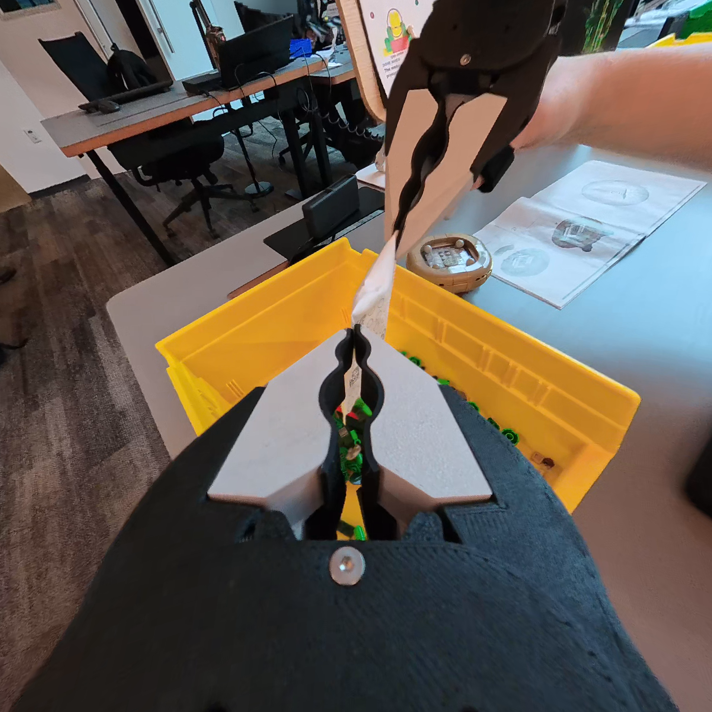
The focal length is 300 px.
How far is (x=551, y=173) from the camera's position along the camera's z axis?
1.815 feet

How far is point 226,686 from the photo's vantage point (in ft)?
0.127

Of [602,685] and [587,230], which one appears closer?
[602,685]

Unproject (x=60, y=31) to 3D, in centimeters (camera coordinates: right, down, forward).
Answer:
(-250.8, -276.1, 254.3)

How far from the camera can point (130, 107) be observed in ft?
4.429

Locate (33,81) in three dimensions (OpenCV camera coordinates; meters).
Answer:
(-2.909, -2.477, 2.701)

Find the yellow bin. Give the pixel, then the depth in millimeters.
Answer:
(269, 335), 324 millimeters

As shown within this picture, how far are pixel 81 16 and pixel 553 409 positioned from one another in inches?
174.12

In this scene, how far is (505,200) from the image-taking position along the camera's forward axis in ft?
1.702

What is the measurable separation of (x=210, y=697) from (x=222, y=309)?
10.88 inches

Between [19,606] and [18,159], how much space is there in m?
4.052

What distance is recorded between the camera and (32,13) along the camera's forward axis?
2.442 meters

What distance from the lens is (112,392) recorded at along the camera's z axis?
1.326 metres

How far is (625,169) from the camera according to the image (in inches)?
20.65

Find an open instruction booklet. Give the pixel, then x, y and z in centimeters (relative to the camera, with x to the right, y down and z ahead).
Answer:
(586,231), at (32.7, -17.7, 42.5)

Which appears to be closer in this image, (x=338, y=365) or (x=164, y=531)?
(x=164, y=531)

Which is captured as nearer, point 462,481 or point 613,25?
point 462,481

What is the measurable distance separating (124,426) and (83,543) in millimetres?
409

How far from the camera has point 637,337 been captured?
0.317 meters

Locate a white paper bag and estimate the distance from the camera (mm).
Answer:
(374, 293), 159 mm

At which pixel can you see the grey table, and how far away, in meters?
(637, 347), 0.309 meters
